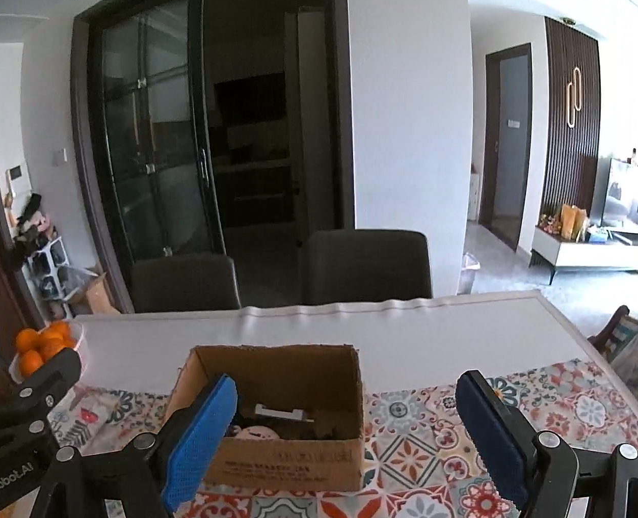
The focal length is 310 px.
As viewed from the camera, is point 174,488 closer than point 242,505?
Yes

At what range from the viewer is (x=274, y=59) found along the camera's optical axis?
2954mm

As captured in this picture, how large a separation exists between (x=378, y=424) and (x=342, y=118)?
1.278m

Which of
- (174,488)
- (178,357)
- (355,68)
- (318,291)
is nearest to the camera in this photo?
(174,488)

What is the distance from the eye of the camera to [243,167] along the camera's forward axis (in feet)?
10.966

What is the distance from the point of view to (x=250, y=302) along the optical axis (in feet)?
7.071

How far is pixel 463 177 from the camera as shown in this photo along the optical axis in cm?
144.5

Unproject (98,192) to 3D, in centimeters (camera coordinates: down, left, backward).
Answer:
(-43.9, 134.8, -154.1)

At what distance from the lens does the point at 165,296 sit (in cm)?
84.0

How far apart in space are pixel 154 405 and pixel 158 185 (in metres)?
1.436

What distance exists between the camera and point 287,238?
323.3 cm

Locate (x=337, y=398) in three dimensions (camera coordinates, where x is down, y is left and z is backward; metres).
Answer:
(0.210, -0.026, -0.443)

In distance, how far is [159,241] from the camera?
1745 mm

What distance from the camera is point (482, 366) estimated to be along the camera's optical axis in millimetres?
525

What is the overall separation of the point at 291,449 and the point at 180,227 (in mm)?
1667

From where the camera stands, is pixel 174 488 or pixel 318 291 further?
pixel 318 291

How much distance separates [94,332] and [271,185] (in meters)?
2.896

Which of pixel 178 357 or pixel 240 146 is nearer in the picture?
pixel 178 357

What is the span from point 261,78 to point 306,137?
2102mm

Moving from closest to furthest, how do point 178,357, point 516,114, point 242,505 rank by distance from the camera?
point 242,505
point 178,357
point 516,114

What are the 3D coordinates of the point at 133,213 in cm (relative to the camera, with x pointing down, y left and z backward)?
(-29.8, 112.7, -166.2)

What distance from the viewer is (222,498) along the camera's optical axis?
0.331 m

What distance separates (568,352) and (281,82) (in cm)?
350.3
